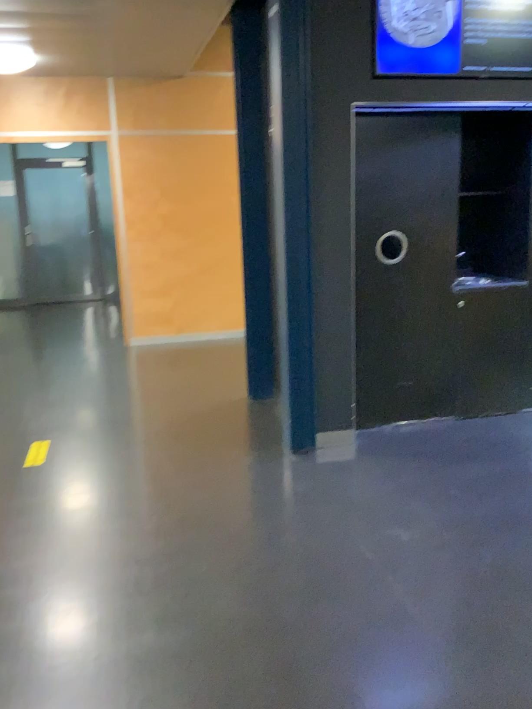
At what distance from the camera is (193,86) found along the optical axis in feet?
16.4

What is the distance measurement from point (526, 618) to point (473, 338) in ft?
7.47

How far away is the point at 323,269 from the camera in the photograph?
3779mm

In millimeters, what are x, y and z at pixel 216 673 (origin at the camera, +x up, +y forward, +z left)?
(-973, 2116, 151)

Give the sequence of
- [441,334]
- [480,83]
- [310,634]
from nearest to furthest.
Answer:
1. [310,634]
2. [480,83]
3. [441,334]

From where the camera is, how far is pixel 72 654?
2227mm

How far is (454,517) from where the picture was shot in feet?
10.1

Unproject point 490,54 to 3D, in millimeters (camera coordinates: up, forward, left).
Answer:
(1647, 3771, -1229)

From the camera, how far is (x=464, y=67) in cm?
375

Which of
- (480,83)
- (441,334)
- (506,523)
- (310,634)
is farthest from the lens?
(441,334)

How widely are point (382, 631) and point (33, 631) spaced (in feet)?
3.84

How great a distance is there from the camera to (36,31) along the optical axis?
4.45 metres

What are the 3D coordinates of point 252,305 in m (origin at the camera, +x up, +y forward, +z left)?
(0.27, 3.85, 0.08)

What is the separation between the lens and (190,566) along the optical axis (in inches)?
108

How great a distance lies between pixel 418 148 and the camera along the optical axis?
3951 millimetres

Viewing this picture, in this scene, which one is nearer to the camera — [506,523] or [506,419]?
[506,523]

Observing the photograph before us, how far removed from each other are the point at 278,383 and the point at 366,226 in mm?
1050

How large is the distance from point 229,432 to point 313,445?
0.70 meters

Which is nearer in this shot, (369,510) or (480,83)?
(369,510)

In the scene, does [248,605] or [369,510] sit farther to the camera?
[369,510]

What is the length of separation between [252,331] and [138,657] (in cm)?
200

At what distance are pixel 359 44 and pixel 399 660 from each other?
115 inches

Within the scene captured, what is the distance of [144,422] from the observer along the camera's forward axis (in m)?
4.60
